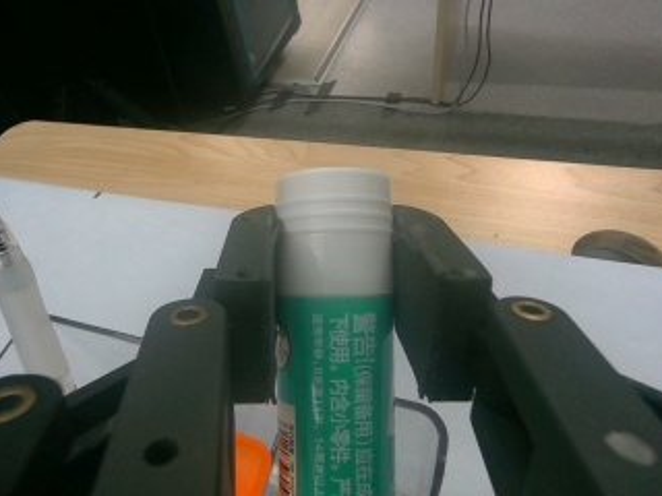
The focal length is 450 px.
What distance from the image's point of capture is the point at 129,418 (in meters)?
0.051

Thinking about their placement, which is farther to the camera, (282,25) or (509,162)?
(282,25)

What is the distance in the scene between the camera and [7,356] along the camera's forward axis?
0.811 feet

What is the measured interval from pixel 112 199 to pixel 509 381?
0.326m

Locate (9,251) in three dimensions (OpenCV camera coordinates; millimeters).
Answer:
(-89, 1, 118)

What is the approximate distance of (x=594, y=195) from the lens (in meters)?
0.306

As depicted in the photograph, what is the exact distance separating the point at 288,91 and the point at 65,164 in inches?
52.71

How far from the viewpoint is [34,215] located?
324 mm

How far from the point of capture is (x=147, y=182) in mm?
365

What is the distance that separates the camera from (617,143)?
129.7cm

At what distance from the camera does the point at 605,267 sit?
247 mm

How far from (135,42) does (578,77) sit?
1.387 metres

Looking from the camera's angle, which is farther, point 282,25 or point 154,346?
point 282,25

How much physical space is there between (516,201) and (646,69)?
5.204ft

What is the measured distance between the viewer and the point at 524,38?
5.625 feet

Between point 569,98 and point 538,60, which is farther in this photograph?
point 538,60

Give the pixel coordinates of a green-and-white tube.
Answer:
(334,342)

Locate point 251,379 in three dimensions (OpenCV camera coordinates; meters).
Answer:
(-0.014, 0.023, 0.078)

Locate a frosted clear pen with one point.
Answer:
(19, 300)
